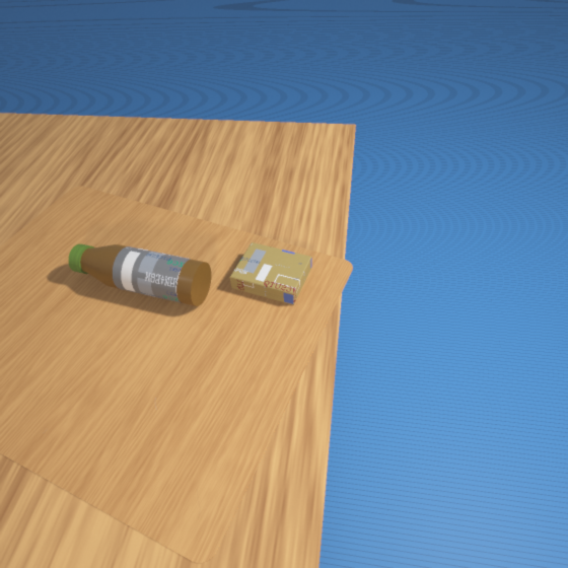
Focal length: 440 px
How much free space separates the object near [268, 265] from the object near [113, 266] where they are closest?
About 2 centimeters
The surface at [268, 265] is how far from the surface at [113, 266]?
About 15 centimeters
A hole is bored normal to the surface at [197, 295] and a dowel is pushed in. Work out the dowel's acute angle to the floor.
About 0 degrees
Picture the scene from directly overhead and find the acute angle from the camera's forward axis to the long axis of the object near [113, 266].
About 70 degrees
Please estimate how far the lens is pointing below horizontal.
About 48 degrees
